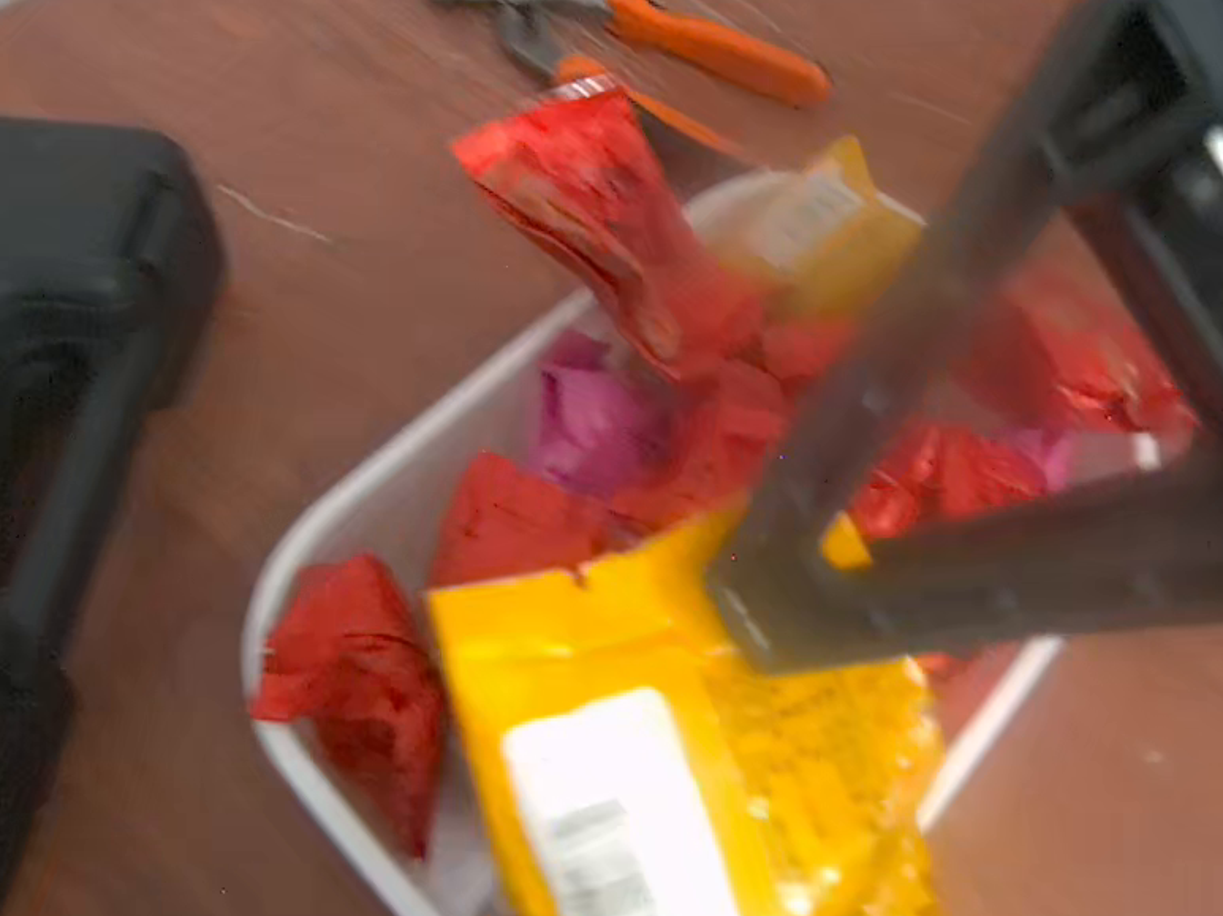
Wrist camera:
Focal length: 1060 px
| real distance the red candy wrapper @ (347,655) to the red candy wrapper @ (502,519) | 4.8 cm |
